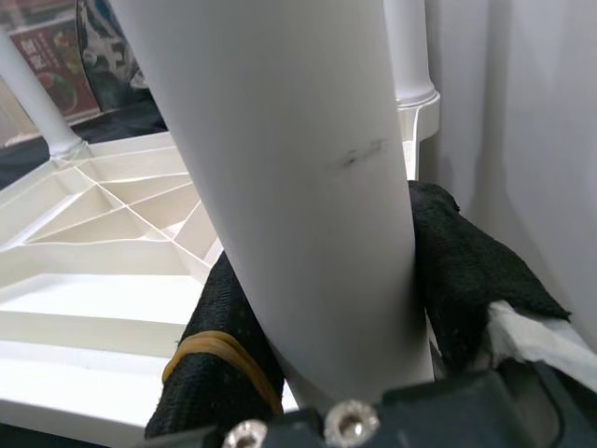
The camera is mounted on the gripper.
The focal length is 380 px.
Depth to pixel (558, 63), please. 277 mm
Distance, pixel (558, 63) to pixel (404, 265)? 298 mm
Find the real distance, not the image one, between pixel (545, 59) and pixel (424, 251). 303 mm
Of pixel (545, 59) and pixel (216, 337), which has the smaller depth? Pixel (216, 337)
How far back from the lens is pixel (229, 305)? 66 mm
How far away from the viewer does pixel (424, 251) sit? 67 mm
